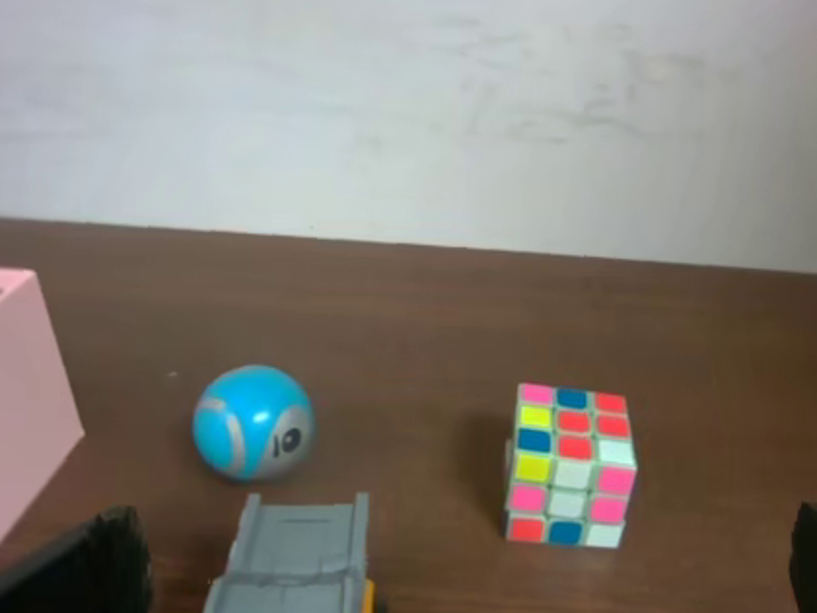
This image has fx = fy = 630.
[request] Determine if the end effector, advanced 5 inches along its pointing direction, would still be short of the colour cube. Answer in JSON.
[reply] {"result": true}
[request] The blue ball — left of the gripper or not? Answer in JSON.
[reply] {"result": true}
[request] is the colour cube left of the jaws
Answer in JSON.
[reply] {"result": false}
